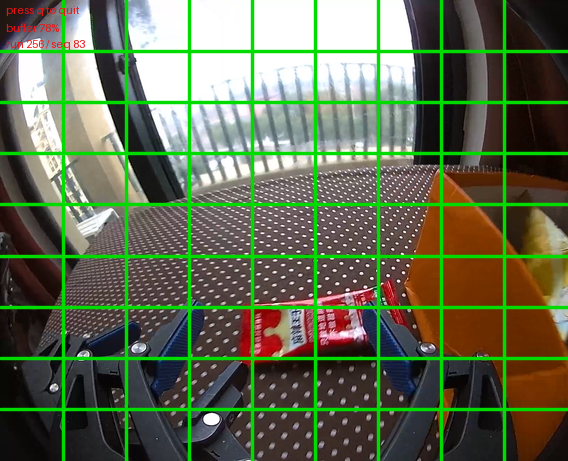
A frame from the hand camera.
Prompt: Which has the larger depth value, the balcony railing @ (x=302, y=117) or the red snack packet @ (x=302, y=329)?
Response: Measured from the camera, the farther of the balcony railing @ (x=302, y=117) and the red snack packet @ (x=302, y=329) is the balcony railing.

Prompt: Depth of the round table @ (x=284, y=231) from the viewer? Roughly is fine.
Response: The round table @ (x=284, y=231) is at a depth of 11 in.

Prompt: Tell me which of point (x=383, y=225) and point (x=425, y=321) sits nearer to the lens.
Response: Measured from the camera, the closer of point (x=383, y=225) and point (x=425, y=321) is point (x=425, y=321).

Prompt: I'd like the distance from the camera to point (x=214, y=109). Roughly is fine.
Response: The range from the camera to point (x=214, y=109) is 18 in.

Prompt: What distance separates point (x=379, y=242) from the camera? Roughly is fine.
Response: Point (x=379, y=242) sits 9 in from the camera.

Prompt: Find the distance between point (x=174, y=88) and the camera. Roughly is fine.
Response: Point (x=174, y=88) sits 16 in from the camera.

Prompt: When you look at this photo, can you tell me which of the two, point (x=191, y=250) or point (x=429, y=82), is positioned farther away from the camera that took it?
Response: Of point (x=191, y=250) and point (x=429, y=82), the one farther from the camera is point (x=429, y=82).

